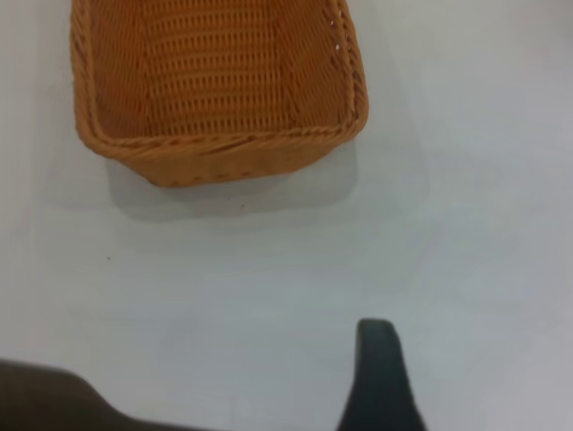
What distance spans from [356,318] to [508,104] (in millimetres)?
251

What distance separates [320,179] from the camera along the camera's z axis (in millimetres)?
479

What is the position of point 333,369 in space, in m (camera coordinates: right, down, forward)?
(0.034, 0.111, 0.412)

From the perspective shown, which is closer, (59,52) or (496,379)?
(496,379)

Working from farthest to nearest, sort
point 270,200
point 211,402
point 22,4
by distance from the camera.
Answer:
point 22,4 → point 270,200 → point 211,402

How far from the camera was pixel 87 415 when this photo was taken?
388mm

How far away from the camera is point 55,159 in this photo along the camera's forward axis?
470 millimetres

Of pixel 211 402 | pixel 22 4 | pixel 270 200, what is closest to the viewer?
pixel 211 402

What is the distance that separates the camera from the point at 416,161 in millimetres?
493

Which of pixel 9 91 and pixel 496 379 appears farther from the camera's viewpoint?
pixel 9 91

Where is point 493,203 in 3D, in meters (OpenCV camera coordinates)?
(0.173, -0.010, 0.480)

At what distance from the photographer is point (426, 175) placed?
0.488 meters

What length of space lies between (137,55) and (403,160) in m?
0.243

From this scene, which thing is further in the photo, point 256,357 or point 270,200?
point 270,200

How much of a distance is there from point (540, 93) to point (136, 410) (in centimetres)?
44.0

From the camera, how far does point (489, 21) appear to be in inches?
22.32

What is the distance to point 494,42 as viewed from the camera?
55.6 cm

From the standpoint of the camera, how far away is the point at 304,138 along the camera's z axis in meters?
0.367

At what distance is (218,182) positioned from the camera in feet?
1.526

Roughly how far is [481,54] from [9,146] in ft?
1.410

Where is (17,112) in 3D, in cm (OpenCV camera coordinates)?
(-22.7, -8.7, 48.4)

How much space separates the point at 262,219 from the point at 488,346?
0.644 ft

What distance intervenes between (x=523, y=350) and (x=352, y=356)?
0.421ft
